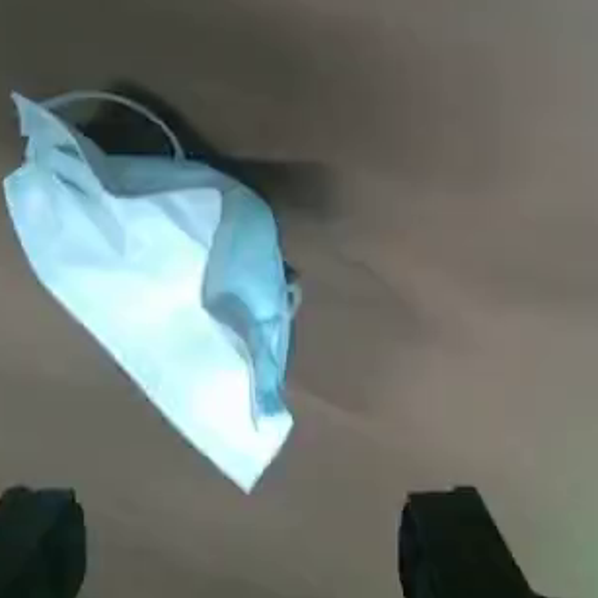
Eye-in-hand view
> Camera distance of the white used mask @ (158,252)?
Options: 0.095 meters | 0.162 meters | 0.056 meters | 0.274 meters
0.274 meters
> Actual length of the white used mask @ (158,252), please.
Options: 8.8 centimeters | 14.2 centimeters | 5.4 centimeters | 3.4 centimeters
14.2 centimeters
